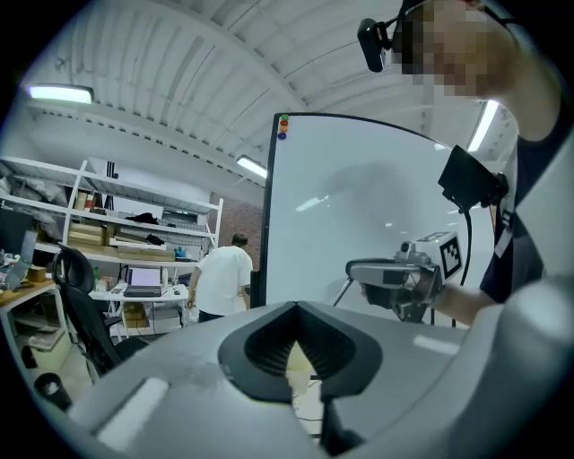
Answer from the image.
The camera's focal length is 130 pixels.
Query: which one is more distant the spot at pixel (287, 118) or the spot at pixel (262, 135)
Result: The spot at pixel (262, 135).
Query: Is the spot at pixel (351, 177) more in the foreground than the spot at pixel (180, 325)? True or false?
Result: True.
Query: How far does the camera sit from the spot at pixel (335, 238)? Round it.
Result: 0.34 meters.
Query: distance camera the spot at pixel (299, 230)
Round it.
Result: 0.35 meters.
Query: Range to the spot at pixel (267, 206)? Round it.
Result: 0.36 meters.
